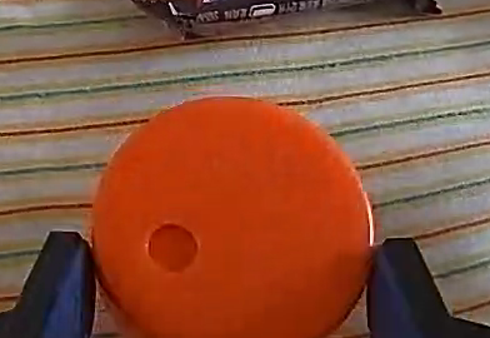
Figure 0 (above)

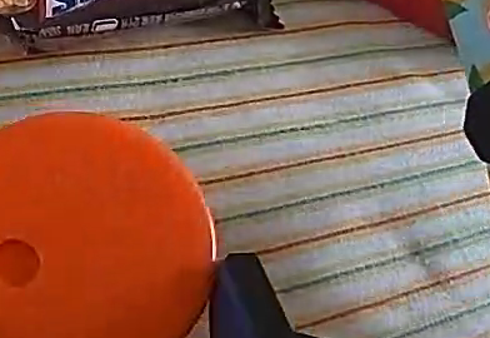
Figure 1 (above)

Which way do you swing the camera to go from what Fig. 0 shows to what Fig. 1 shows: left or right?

Right

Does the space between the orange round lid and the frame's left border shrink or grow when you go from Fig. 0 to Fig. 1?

Shrink

